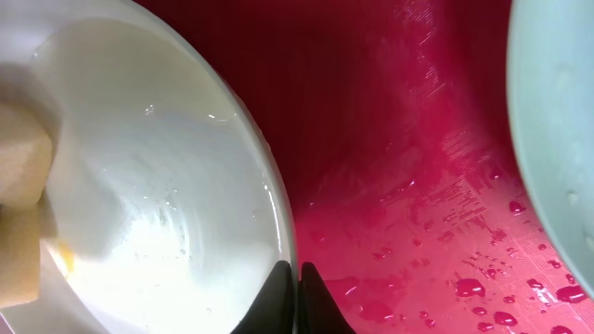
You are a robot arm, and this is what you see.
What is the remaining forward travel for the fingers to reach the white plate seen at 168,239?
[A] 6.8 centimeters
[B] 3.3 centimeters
[B]
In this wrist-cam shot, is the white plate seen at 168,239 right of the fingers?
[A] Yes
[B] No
[B]
